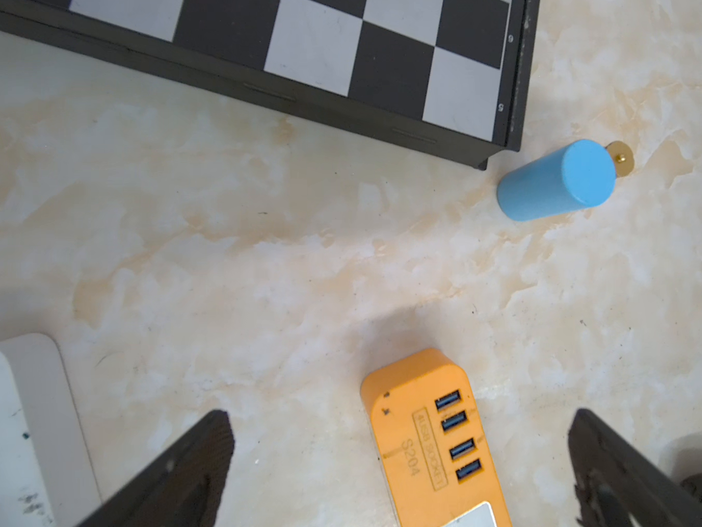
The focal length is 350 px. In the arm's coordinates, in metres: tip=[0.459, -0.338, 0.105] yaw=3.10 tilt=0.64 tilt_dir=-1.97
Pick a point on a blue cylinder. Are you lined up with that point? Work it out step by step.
Blue cylinder: pixel (568, 181)
Going straight down, the gripper lands at: (357, 359)
Gap right in the image: about 0.085 m
Gap up in the image: about 0.079 m
Image right, in the arm's axes = (cos(yaw), sin(yaw)) = (cos(3.10), sin(3.10)) = (-0.999, 0.042)
Image up, in the arm's axes = (-sin(yaw), cos(yaw)) = (-0.042, -0.999)
Move = gap right * image right + gap up * image up = 0.085 * (-0.999, 0.042) + 0.079 * (-0.042, -0.999) = (-0.088, -0.075) m
Goal = tip + move = (0.459, -0.338) + (-0.088, -0.075) = (0.371, -0.413) m
Length of the move = sqrt((-0.088)^2 + (-0.075)^2) = 0.116 m
Lined up (within 0.02 m)? 0.116 >= 0.02, so no
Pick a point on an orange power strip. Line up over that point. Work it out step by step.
Orange power strip: pixel (419, 400)
Going straight down, the gripper lands at: (357, 359)
Gap right in the image: about 0.025 m
Gap up in the image: about -0.013 m
Image right, in the arm's axes = (cos(yaw), sin(yaw)) = (cos(3.10), sin(3.10)) = (-0.999, 0.042)
Image up, in the arm's axes = (-sin(yaw), cos(yaw)) = (-0.042, -0.999)
Move = gap right * image right + gap up * image up = 0.025 * (-0.999, 0.042) + (-0.013) * (-0.042, -0.999) = (-0.024, 0.014) m
Goal = tip + move = (0.459, -0.338) + (-0.024, 0.014) = (0.435, -0.324) m
Length of the move = sqrt((-0.024)^2 + 0.014^2) = 0.028 m
Lined up before moving (within 0.02 m)? 0.028 >= 0.02, so no
